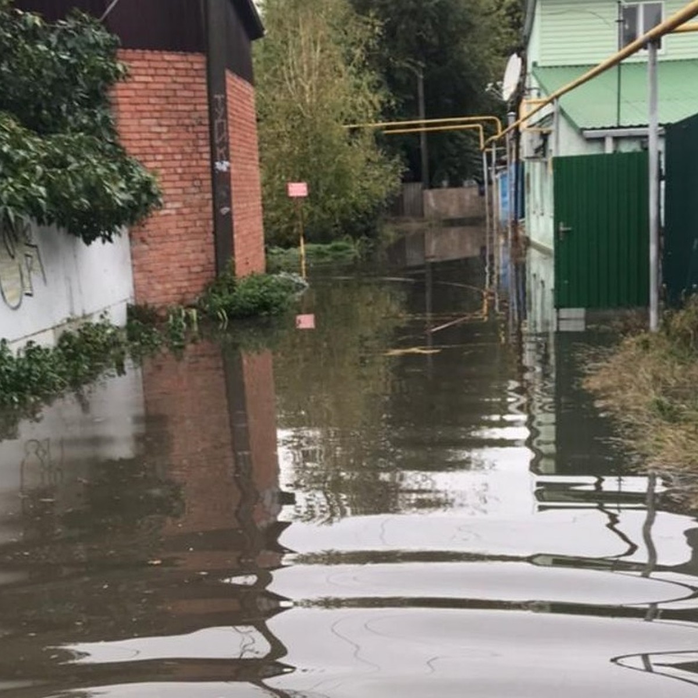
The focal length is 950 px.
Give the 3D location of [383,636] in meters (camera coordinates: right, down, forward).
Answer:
(0.14, 1.15, 3.80)

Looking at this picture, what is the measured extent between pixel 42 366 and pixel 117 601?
17.7ft

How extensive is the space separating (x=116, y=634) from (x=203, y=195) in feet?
33.2

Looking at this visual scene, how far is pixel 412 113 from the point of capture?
49.3m

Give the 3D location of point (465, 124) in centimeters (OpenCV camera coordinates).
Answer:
(442, -852, 3606)

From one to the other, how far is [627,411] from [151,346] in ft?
20.9

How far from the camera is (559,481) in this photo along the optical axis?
569cm

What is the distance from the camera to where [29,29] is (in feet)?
33.5

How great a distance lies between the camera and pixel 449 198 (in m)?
48.5

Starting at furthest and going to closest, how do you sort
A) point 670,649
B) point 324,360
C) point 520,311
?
1. point 520,311
2. point 324,360
3. point 670,649

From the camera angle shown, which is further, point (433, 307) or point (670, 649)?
point (433, 307)

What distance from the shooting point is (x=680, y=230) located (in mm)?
9938

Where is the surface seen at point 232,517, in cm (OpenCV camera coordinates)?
(-64, 93, 528)

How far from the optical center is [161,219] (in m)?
13.0

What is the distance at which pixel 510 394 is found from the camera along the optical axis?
26.6ft

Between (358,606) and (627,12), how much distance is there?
23631mm

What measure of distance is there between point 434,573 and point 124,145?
31.7 ft

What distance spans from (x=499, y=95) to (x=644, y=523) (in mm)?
43521

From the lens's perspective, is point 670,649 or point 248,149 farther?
point 248,149

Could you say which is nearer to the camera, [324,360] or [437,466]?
[437,466]

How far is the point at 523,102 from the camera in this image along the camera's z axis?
22.3m

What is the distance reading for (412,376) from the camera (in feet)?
29.7

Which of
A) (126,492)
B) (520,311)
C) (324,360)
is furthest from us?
(520,311)
